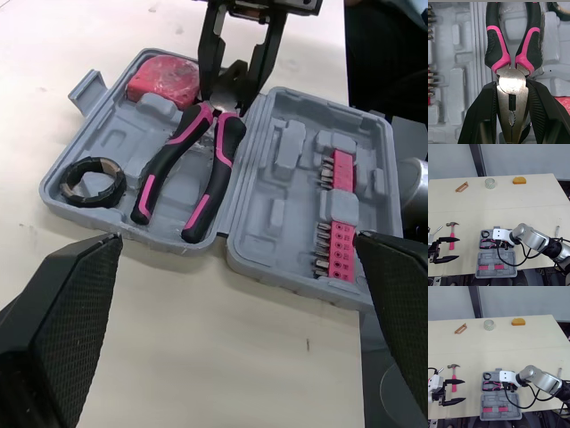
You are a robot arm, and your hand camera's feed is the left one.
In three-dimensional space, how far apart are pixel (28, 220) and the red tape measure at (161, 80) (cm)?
16.1 centimeters.
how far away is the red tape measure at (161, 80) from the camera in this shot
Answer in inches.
12.0 inches.
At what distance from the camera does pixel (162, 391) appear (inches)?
7.2 inches.
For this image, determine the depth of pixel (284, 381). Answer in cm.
19.5 centimeters.
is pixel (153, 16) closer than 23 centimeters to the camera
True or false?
False.
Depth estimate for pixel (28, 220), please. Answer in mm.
230 millimeters.
